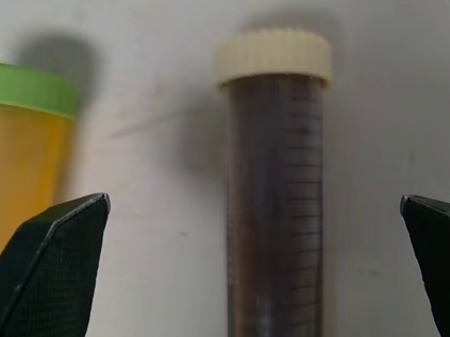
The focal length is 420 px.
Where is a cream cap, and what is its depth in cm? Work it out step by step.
Position in the image: (266, 51)
Opposite edges: (215, 56), (331, 56)
Size in pixels = 331 - 215 = 116 px
Real size ~ 3.2 cm
Distance from the camera = focal length * real size / size in pixels = 420 * 3.2 / 116 = 11.6 cm
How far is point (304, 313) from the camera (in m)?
0.109
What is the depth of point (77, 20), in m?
0.139
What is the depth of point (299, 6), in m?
0.130
